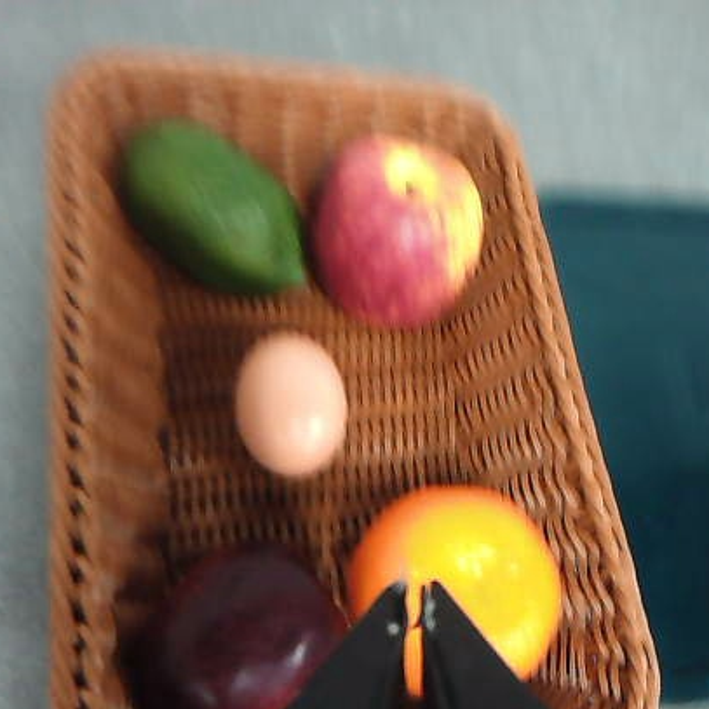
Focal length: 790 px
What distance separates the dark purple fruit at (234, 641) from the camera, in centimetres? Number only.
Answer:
24.0
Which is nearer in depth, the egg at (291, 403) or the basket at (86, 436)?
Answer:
basket
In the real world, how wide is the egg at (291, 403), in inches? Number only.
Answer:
1.7
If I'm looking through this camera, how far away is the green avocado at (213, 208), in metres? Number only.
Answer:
0.305
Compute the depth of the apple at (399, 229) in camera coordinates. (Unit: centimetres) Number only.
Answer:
30.6
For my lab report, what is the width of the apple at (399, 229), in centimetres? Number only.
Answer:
7.2
